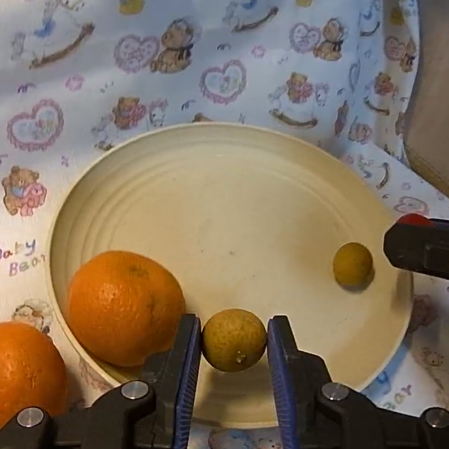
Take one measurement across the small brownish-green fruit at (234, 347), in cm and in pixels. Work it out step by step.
Real span: about 2.2 cm
Edges: (234, 308), (234, 372)
Apparent span = 372 - 308 = 64 px
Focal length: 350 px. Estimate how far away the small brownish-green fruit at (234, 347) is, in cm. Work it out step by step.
Distance = focal length * real span / apparent span = 350 * 2.2 / 64 = 12.0 cm
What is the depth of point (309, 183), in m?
0.226
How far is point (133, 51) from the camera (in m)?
0.177
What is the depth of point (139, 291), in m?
0.124
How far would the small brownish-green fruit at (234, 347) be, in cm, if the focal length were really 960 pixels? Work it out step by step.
Distance = focal length * real span / apparent span = 960 * 2.2 / 64 = 33.0 cm
